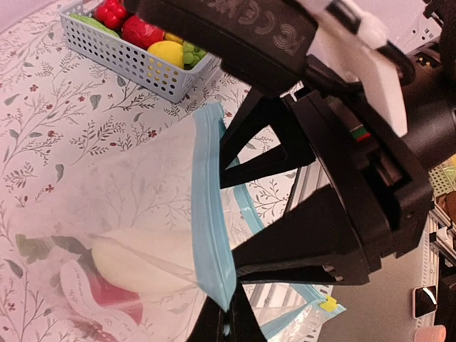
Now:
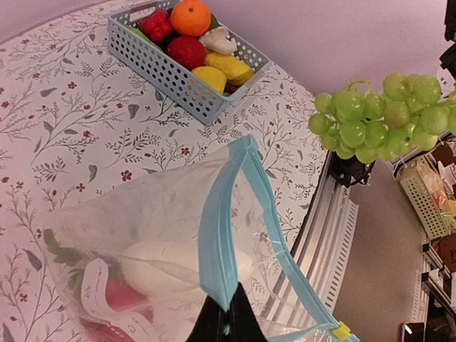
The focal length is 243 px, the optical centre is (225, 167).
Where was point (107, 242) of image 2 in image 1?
[81, 240]
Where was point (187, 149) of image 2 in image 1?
[154, 131]
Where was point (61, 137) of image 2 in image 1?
[27, 141]
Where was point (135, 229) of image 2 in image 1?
[106, 222]
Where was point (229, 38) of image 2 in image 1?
hidden
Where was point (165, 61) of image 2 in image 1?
[121, 45]
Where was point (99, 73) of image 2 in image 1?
[59, 70]
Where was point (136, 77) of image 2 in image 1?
[96, 66]
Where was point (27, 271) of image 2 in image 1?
[11, 280]
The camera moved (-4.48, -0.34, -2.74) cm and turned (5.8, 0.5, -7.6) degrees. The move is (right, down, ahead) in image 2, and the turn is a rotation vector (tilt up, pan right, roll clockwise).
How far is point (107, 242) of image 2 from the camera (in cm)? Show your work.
Same point in image 1: (81, 240)
Lens distortion: too large to triangulate
Depth by eye ≈ 27.2 cm
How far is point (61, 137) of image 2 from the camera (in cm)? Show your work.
Same point in image 1: (27, 141)
Lens distortion: too large to triangulate
Depth by eye ≈ 30.4 cm
